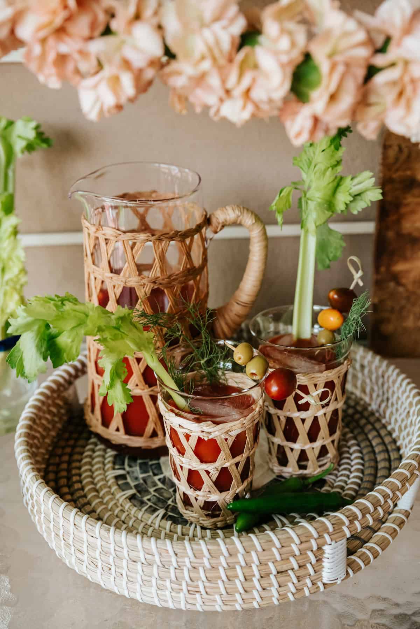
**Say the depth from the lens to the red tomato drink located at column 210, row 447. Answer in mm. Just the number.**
669

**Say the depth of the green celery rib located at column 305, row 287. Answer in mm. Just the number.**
744

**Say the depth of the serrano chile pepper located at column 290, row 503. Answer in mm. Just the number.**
701

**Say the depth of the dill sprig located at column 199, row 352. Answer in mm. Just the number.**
708

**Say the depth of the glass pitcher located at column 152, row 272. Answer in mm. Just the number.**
714

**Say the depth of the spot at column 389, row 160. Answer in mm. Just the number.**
855

